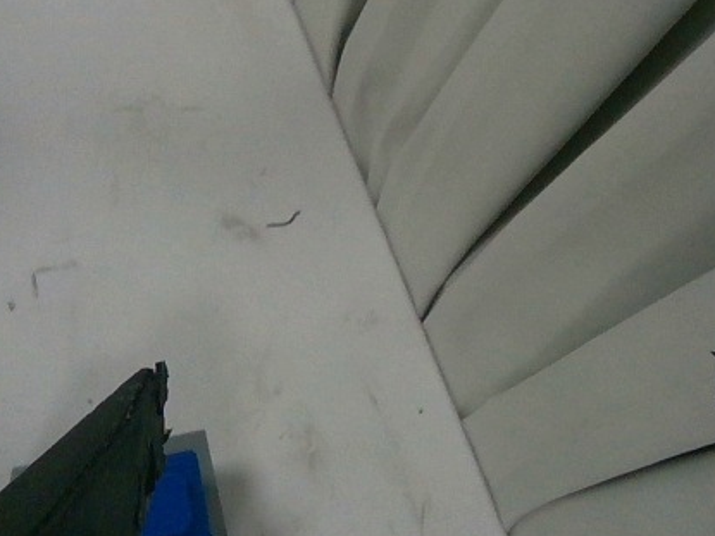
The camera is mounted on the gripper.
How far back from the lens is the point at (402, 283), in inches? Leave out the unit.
22.5
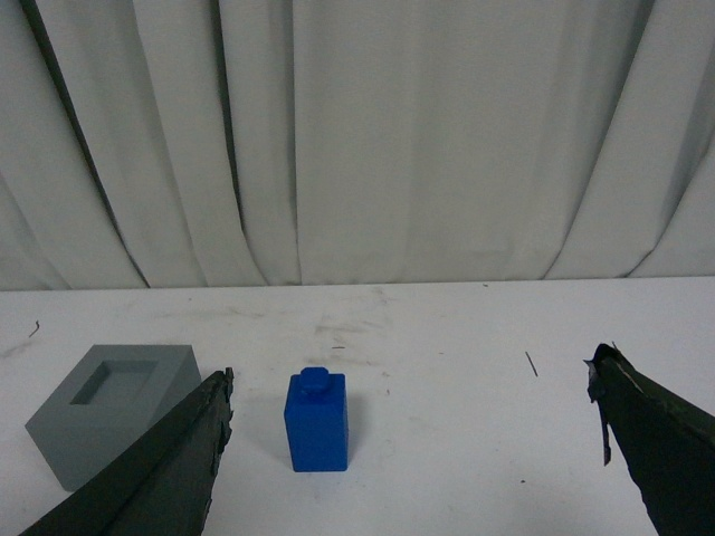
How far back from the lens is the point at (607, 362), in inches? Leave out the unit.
3.8
